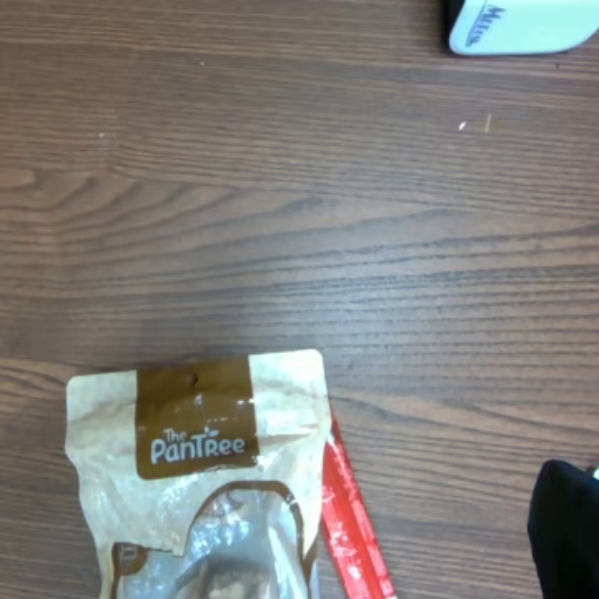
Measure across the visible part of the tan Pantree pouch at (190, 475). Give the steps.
True span ≈ 14.2 cm
Endpoints: (79, 475), (320, 475)
Span in pixels = 320 - 79 = 241 px
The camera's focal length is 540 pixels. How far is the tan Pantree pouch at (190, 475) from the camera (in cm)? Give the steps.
Depth = focal length · true span / span in pixels = 540 · 14.2 / 241 = 31.8 cm
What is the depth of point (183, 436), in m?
0.308
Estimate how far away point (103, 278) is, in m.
0.343
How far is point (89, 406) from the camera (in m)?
0.325
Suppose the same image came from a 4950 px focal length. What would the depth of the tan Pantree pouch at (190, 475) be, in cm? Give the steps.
Depth = focal length · true span / span in pixels = 4950 · 14.2 / 241 = 291.7 cm
